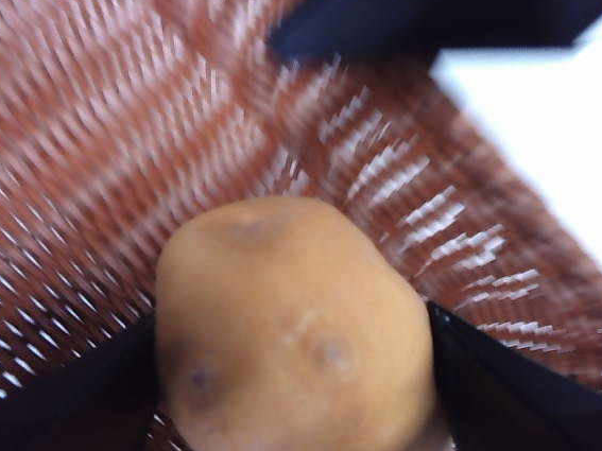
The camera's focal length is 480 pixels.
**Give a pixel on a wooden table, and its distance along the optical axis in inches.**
Not in the image.

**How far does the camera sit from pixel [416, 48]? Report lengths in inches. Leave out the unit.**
5.8

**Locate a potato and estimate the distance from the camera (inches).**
[290, 340], 3.6 inches

